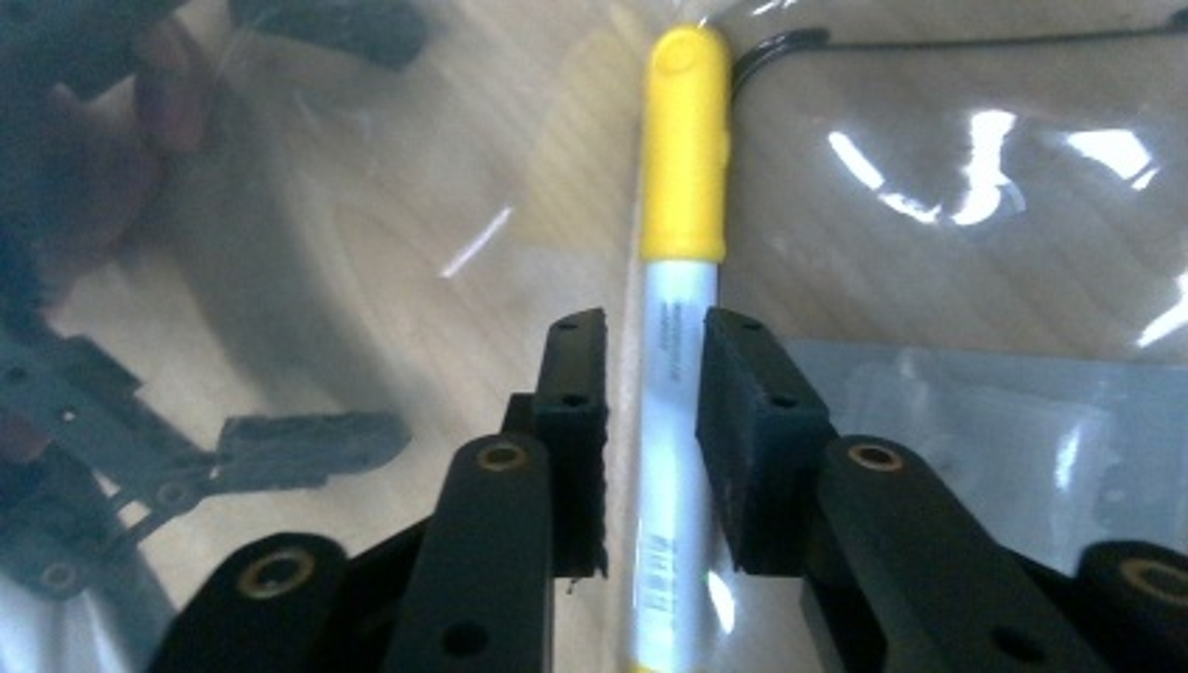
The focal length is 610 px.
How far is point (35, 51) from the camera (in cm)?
11.6
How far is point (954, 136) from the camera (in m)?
0.120
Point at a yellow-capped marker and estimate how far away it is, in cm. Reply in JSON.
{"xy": [687, 133], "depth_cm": 11.8}
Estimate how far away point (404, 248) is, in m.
0.161
